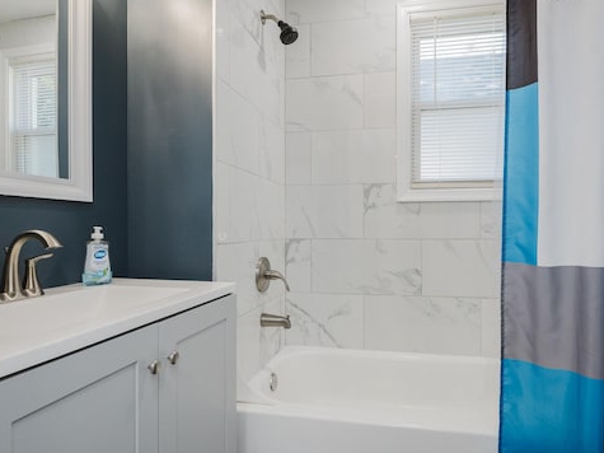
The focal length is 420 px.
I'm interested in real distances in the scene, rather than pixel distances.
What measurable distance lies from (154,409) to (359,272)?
1.52 metres

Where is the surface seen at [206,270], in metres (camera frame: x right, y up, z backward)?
(-0.34, -0.16, -1.55)

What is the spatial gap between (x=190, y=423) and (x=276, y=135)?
1561 mm

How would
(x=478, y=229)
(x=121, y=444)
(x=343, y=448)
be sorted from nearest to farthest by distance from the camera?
(x=121, y=444), (x=343, y=448), (x=478, y=229)

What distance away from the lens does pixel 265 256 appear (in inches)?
82.3

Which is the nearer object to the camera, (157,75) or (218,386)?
(218,386)

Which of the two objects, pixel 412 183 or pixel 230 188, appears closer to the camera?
pixel 230 188

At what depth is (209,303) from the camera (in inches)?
48.6

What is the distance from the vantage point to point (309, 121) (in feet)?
7.85

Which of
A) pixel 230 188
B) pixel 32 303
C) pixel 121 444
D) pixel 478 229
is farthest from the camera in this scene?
pixel 478 229

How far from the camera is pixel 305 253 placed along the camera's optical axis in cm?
241

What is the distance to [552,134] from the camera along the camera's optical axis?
3.98 ft

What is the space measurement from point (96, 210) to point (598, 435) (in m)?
1.75

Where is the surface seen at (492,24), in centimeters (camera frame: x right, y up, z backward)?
(102, 107, -216)

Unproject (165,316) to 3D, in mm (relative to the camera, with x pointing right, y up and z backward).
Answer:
(-320, -212, -1024)

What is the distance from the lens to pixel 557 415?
1223 millimetres

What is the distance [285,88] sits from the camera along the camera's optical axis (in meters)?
2.42

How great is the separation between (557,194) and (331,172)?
131 centimetres

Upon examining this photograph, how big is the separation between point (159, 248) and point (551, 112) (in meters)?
1.41

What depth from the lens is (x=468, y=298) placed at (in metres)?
2.18

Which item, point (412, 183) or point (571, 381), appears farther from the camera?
point (412, 183)

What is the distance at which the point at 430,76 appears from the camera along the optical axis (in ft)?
7.42

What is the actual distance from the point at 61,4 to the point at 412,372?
2144 mm
